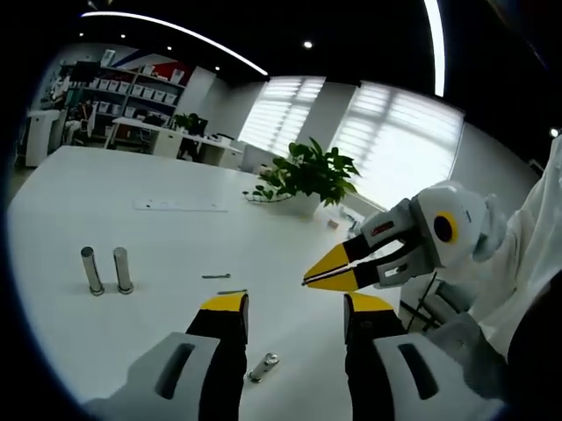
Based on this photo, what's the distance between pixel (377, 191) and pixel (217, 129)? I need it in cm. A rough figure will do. 465
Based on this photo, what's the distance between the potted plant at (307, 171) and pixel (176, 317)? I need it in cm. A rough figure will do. 75
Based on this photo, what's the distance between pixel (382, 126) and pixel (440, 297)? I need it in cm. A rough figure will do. 232
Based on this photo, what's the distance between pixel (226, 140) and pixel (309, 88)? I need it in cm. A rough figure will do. 201
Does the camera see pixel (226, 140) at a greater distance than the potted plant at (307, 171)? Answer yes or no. yes
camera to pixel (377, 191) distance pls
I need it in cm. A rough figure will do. 229
